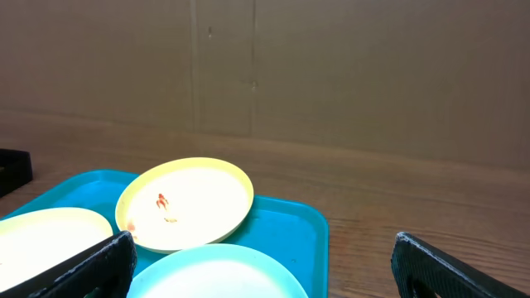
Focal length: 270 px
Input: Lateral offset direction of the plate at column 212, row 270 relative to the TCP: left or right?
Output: To grasp the plate at column 212, row 270, the jaws have to slide left.
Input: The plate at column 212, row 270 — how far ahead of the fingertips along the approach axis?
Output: The plate at column 212, row 270 lies ahead of the gripper tips, along the gripper axis, by 0.136 m.
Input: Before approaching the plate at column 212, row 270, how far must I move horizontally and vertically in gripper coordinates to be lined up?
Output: To line the gripper up with the plate at column 212, row 270 in its own frame, it should move 0.055 m to the left and 0.169 m down.
